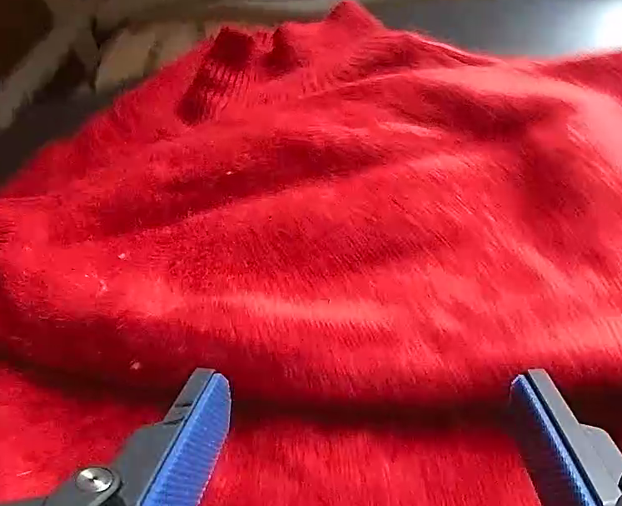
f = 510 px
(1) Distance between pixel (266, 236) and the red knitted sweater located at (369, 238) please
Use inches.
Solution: ~1.7 inches
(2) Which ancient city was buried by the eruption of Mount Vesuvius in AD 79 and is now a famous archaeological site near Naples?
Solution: The city was Pompeii.
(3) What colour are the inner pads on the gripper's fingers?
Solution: Blue
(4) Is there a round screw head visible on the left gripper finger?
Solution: Yes, there is.
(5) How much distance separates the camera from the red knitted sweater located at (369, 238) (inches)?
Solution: ~7.4 inches
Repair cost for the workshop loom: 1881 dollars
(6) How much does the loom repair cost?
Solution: 1881 dollars
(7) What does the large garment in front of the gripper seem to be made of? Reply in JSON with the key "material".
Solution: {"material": "fuzzy knitted fabric"}
